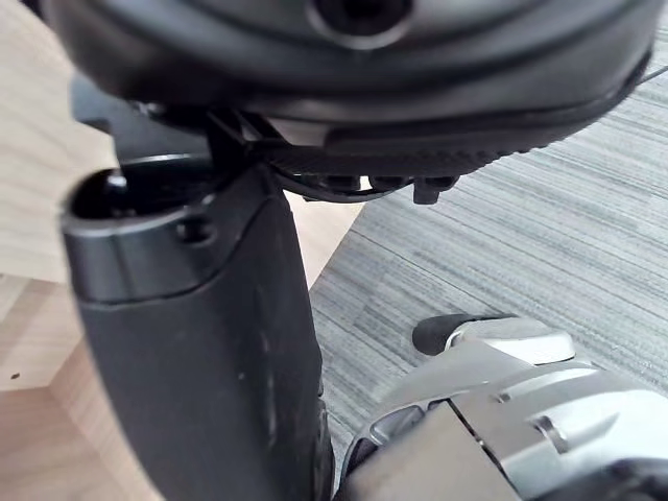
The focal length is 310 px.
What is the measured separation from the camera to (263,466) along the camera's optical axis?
0.066 meters

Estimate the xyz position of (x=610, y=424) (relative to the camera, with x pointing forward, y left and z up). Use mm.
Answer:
(85, -73, -46)

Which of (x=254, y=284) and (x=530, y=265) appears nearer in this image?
(x=254, y=284)

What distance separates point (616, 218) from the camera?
54.5cm

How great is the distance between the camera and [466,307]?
0.562 metres

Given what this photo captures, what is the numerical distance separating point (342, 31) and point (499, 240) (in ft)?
2.013

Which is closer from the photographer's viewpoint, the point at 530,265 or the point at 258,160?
the point at 258,160

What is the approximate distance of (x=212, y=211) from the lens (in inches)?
1.94

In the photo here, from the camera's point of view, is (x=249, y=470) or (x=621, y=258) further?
(x=621, y=258)

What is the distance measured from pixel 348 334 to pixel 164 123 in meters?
0.580

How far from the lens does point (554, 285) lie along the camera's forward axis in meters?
0.540

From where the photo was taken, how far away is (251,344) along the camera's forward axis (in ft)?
0.196

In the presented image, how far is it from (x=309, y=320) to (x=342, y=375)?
0.535 meters

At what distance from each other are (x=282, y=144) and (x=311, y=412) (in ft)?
0.224

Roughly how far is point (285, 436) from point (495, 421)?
0.207ft

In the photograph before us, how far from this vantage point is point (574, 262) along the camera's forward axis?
1.781 feet

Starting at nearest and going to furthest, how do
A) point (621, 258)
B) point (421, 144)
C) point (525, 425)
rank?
point (421, 144) → point (525, 425) → point (621, 258)

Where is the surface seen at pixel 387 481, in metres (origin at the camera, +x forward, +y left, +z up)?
(0.092, -0.014, -0.066)

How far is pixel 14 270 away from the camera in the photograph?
218 millimetres

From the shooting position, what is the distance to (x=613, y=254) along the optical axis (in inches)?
20.96

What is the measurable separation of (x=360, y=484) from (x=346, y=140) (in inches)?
3.84

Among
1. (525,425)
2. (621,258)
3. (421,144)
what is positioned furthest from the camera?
(621,258)

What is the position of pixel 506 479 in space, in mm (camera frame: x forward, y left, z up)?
(81, -43, -58)
